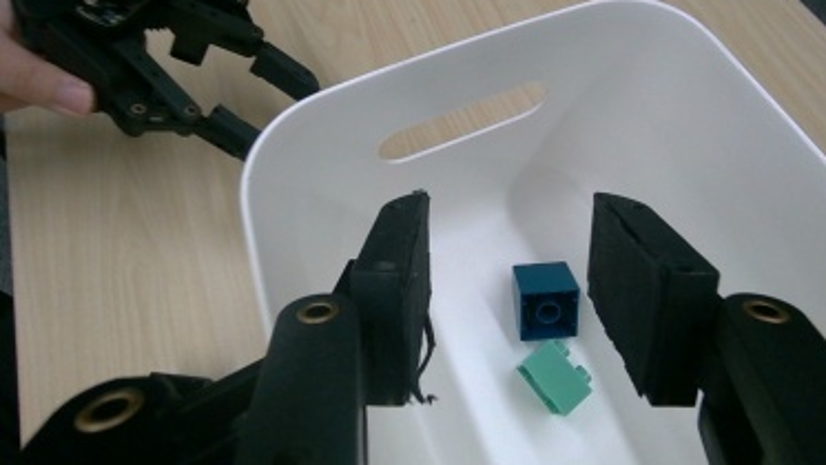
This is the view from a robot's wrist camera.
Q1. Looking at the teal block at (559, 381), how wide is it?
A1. ~2.1 cm

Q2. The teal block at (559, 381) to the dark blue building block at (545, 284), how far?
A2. ~5.0 cm

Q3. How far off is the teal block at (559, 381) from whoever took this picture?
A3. ~23.1 cm

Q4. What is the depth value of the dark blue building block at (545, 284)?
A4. ~25.6 cm

